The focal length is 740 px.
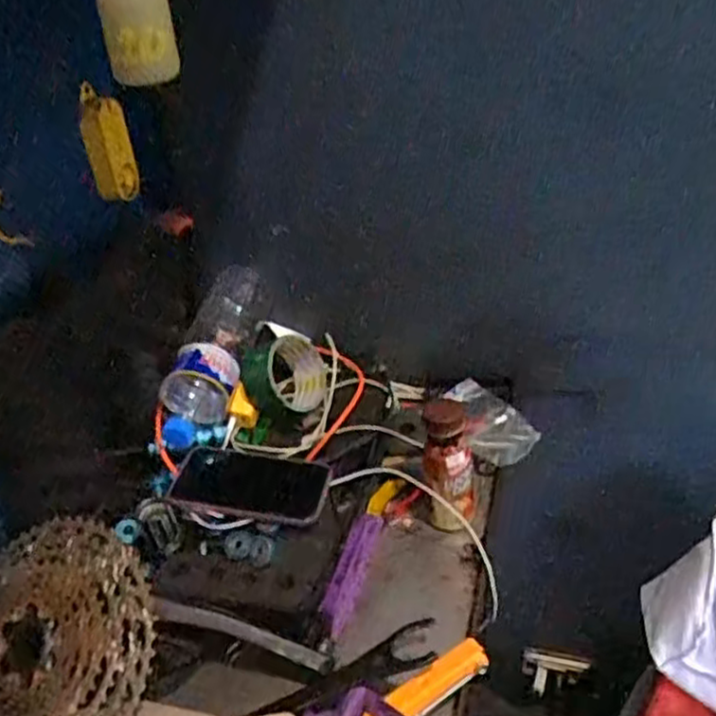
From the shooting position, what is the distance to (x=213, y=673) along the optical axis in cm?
65.7

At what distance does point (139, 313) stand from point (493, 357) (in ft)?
1.424

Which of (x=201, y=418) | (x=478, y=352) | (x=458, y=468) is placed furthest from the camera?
(x=478, y=352)

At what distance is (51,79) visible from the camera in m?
0.702

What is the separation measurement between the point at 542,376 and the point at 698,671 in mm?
383

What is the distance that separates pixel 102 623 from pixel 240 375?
30.3cm

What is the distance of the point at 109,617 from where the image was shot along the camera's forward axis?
22.49 inches

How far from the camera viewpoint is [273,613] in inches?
25.79

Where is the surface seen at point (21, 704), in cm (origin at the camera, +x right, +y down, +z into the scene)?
(-26.1, 26.9, 57.2)

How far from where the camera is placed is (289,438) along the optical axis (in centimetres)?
81.3

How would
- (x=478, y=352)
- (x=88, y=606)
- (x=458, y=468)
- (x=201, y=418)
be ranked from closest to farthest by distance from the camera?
(x=88, y=606) → (x=458, y=468) → (x=201, y=418) → (x=478, y=352)

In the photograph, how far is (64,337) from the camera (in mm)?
736

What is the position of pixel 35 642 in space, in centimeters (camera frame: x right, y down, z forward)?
(-25.2, 22.3, 57.6)

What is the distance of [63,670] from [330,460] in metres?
0.320

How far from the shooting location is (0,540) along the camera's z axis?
689mm

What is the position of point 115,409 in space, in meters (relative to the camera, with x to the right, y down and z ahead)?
(-0.256, 0.054, 0.777)

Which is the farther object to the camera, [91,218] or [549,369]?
[549,369]

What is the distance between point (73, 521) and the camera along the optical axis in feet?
2.063

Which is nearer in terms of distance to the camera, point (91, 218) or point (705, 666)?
point (91, 218)

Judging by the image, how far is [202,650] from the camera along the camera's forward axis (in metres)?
0.655

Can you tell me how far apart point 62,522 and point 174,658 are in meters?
0.157

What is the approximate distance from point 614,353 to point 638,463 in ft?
0.470

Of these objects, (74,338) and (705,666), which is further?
(705,666)
